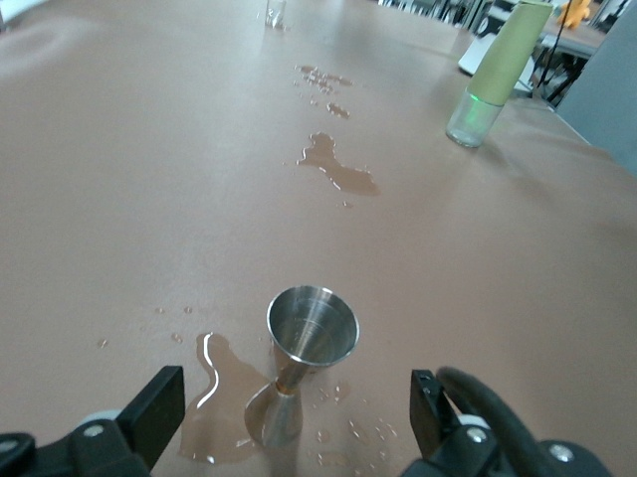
Q: What side-to-side motion aligns the claw with the steel jigger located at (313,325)? I need it in centimetres. Use signs: + is right.
A: +0.5
Q: In the wrist-mounted camera's picture, how far above or below the tool's aim does the pouring lip appear? I need it in centimetres. Use signs: + is up.
A: +3.3
Q: How far does the TCP still need to travel forward to reach the level of the steel jigger? I need it in centimetres.
A: 5.2
Q: How far forward of the tool tip is the pouring lip, along the tool axis? I need it in centimetres.
A: 5.3
Q: What's the horizontal offset of the pouring lip from the tool tip in this view? I need it in centimetres. Count right as positive.
A: +0.4
Q: Does the robot need to move its hand up or down, as its camera sees things, to point at the steel jigger?
A: up
